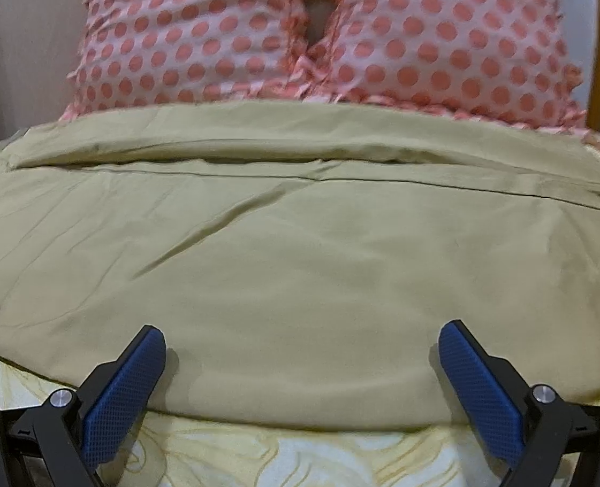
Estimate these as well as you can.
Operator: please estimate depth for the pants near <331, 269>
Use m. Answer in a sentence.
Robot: The image puts the pants near <331, 269> at a depth of 0.150 m.
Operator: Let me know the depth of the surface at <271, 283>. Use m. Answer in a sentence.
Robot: Seen from the camera, the surface at <271, 283> lies at a depth of 0.143 m.
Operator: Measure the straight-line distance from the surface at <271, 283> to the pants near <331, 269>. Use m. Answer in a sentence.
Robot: The straight-line distance between the surface at <271, 283> and the pants near <331, 269> is 0.028 m.
